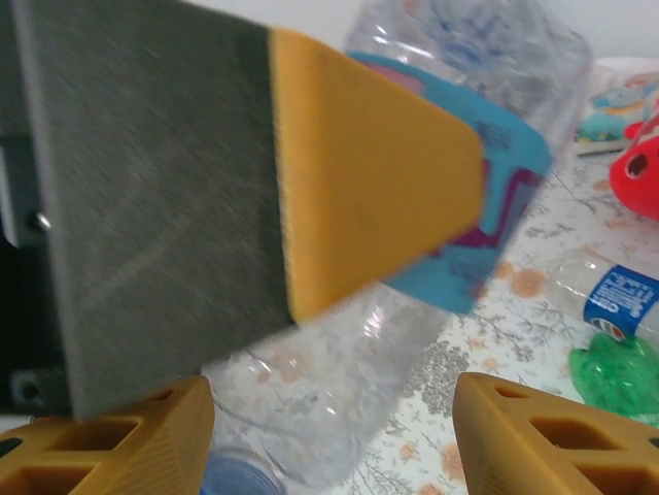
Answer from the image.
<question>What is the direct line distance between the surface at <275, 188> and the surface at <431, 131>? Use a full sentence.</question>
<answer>The distance separating the surface at <275, 188> and the surface at <431, 131> is roughly 2.8 cm.</answer>
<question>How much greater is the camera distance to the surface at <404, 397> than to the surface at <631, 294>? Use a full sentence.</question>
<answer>With the surface at <631, 294> set to zero depth, the surface at <404, 397> sits at 10.3 cm.</answer>
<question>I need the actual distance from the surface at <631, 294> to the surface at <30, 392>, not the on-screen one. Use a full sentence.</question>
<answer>A straight line from the surface at <631, 294> to the surface at <30, 392> would be 39.4 cm long.</answer>
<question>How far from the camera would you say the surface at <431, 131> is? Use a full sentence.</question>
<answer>The range from the camera to the surface at <431, 131> is 6.2 cm.</answer>
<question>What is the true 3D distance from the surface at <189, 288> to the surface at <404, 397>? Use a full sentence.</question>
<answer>From the surface at <189, 288> to the surface at <404, 397> it is 42.4 cm.</answer>
